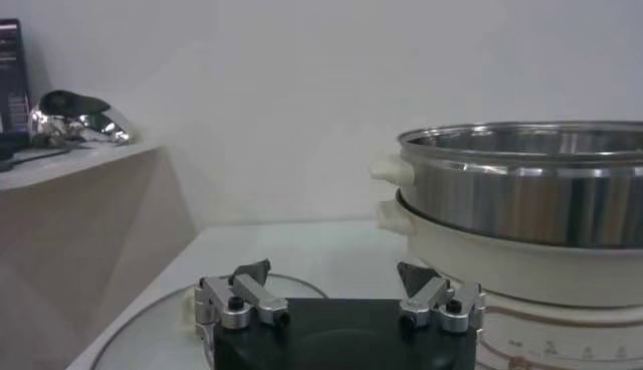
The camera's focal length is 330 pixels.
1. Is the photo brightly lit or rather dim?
Rather dim
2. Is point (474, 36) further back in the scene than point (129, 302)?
No.
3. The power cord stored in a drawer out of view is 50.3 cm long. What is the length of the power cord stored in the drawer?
The power cord in the drawer is 50.3 cm long.
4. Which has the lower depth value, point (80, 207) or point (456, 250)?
point (456, 250)
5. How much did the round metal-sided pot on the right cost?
Can't tell from the photo
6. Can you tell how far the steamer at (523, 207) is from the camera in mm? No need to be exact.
258
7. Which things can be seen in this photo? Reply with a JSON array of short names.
["robot gripper", "stacked cooking pot", "clear round lid", "white table", "white shelf", "shiny silver object", "dark device", "wall"]
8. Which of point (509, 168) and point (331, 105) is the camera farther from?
point (331, 105)
